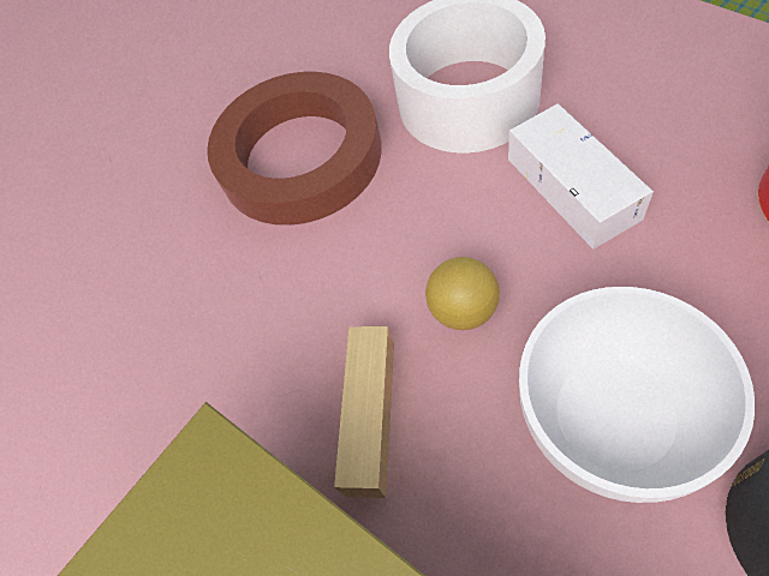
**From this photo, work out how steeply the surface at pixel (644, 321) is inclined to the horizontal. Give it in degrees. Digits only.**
74

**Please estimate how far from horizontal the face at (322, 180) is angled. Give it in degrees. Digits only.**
0

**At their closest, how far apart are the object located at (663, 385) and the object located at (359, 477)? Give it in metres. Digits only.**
0.07

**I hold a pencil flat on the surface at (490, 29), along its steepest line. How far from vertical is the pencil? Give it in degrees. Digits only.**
0

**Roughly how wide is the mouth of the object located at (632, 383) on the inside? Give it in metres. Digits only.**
0.09

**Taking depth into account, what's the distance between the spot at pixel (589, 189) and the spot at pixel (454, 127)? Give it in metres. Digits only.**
0.09

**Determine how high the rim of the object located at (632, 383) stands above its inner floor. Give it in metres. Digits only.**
0.04

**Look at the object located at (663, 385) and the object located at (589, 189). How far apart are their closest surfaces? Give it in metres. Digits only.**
0.05

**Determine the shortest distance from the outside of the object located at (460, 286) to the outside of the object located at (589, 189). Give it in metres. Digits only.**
0.06

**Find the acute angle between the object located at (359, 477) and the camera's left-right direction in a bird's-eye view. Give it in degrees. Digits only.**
87

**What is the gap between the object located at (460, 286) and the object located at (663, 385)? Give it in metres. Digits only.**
0.03

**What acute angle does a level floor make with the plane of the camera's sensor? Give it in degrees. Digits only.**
30

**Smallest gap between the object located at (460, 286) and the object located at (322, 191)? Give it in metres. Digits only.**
0.09

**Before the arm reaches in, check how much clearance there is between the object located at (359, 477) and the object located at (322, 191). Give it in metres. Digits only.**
0.09

